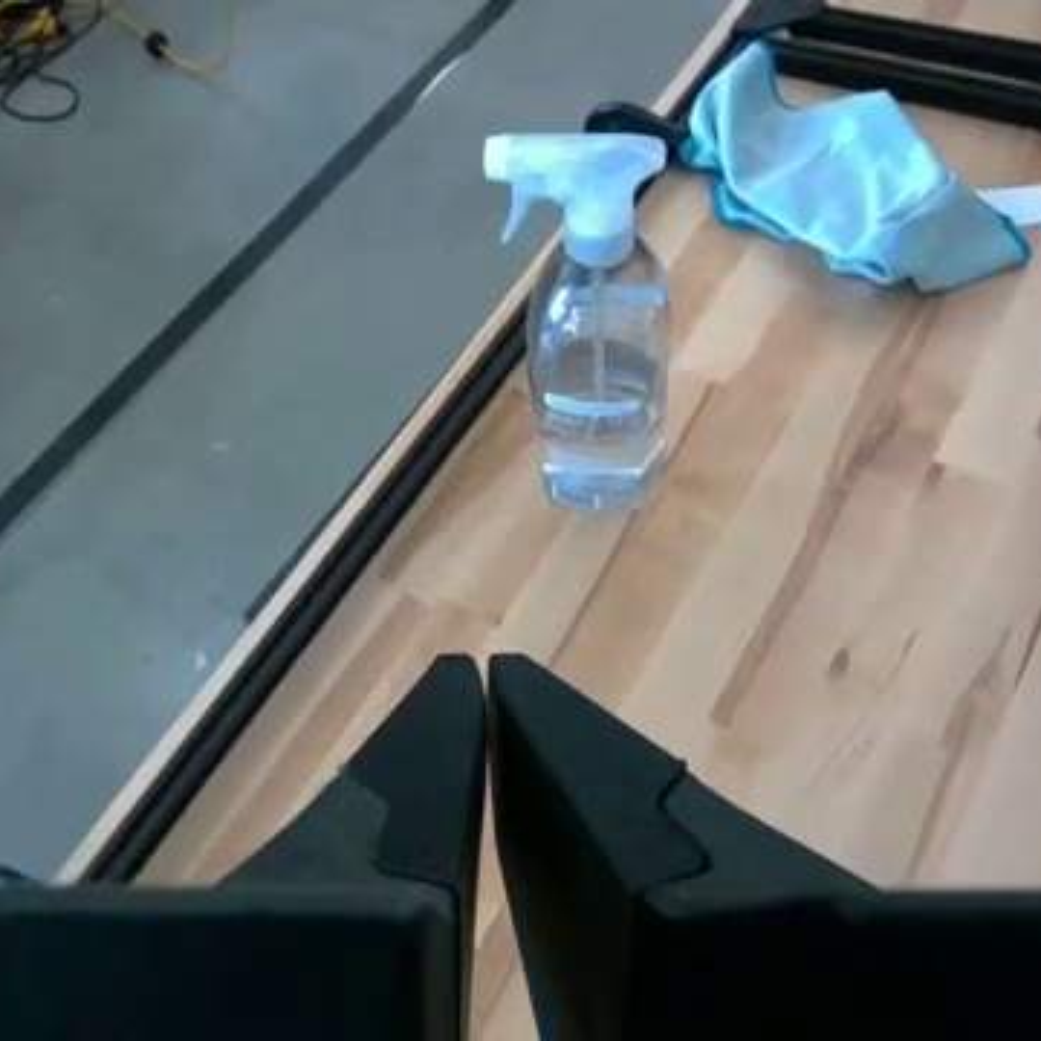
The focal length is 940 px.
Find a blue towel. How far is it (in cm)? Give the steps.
Pixel: (837, 183)
Edge pixels: (694, 107), (1027, 255)
Apparent size = sqrt((1027 - 694)^2 + (255 - 107)^2) = 364 px
Real size ≈ 26.2 cm
Distance from the camera = focal length * real size / apparent size = 940 * 26.2 / 364 = 67.7 cm
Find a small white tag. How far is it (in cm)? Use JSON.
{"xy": [1022, 203], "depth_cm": 67.2}
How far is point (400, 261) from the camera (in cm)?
200.8
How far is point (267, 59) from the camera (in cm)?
248.9
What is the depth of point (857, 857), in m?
0.478
